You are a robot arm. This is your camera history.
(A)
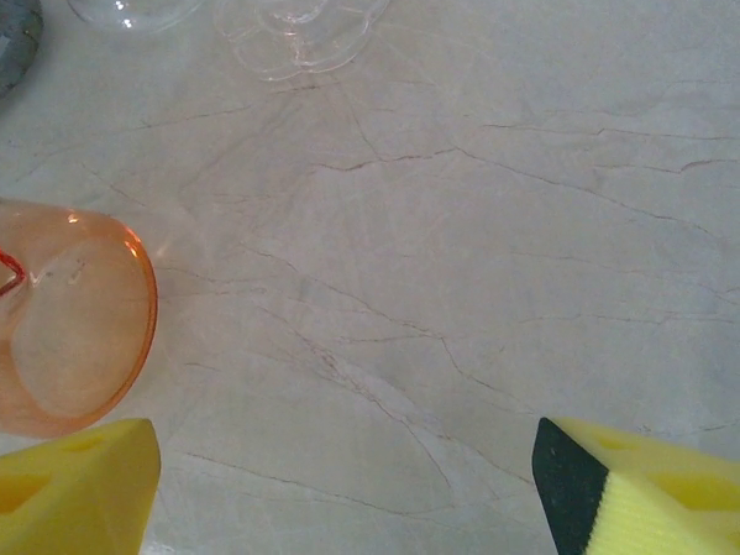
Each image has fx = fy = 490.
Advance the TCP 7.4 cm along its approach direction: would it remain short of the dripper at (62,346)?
yes
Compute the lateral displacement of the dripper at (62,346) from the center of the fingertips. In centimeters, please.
left by 14.1 cm
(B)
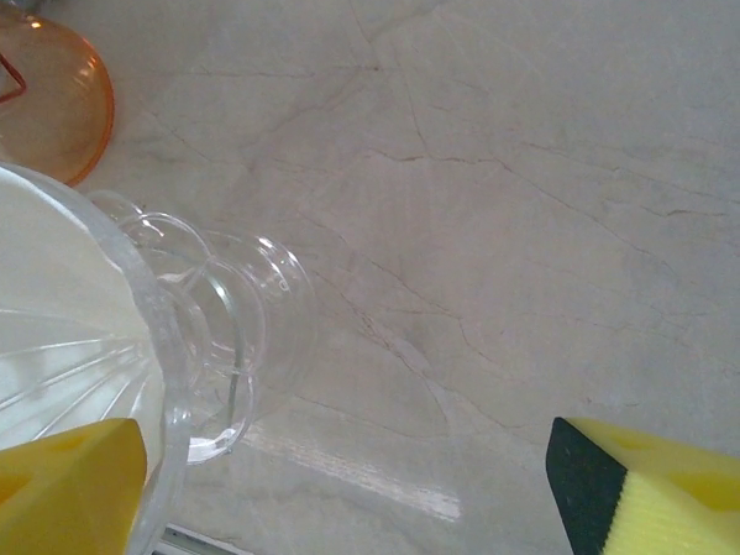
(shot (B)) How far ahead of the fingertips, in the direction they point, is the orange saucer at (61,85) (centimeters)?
approx. 23.6 cm
